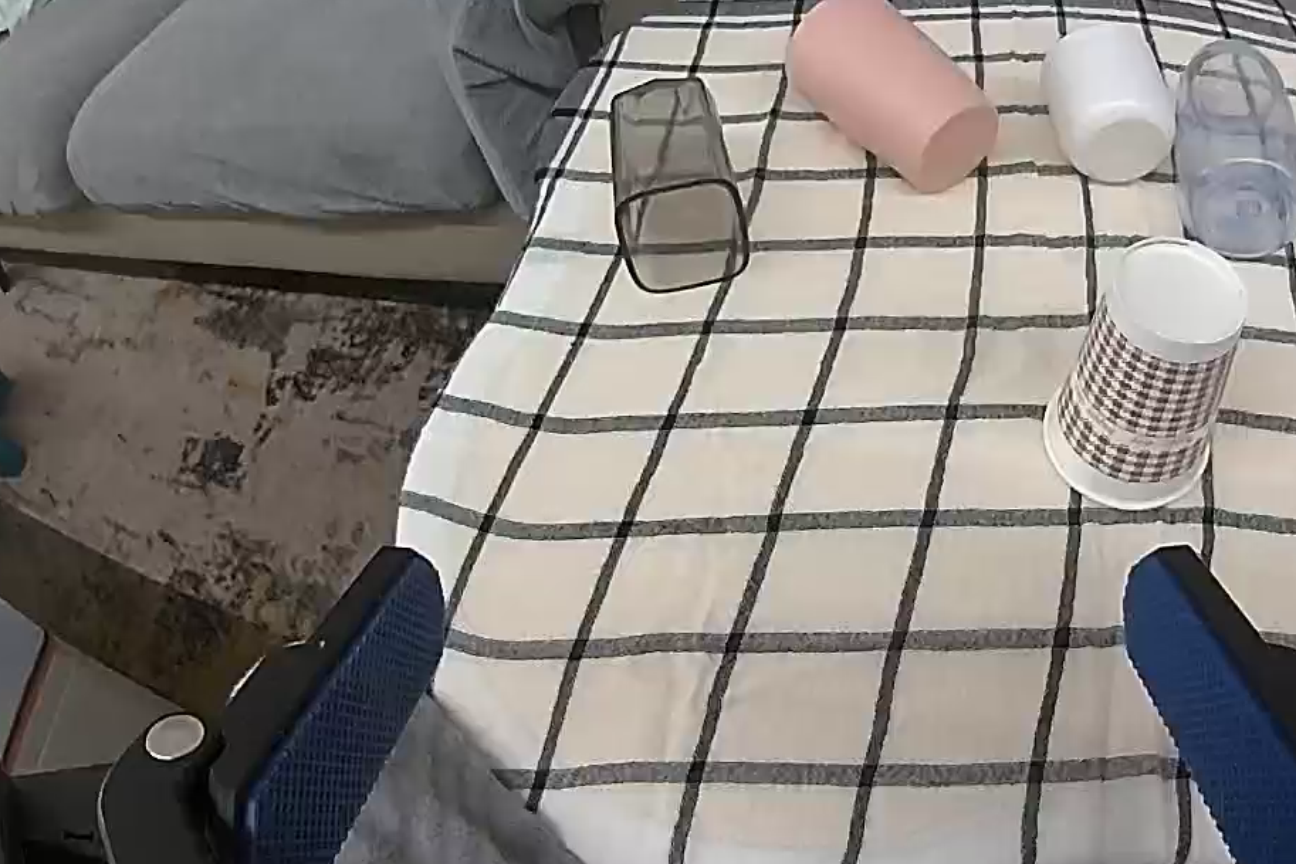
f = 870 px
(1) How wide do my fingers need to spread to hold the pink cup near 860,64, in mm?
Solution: roughly 68 millimeters
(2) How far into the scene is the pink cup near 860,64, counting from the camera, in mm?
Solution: roughly 440 millimeters
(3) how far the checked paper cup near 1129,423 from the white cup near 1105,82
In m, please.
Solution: roughly 0.201 meters
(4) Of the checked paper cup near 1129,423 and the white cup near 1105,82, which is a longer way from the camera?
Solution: the white cup
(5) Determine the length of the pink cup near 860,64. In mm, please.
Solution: roughly 122 millimeters
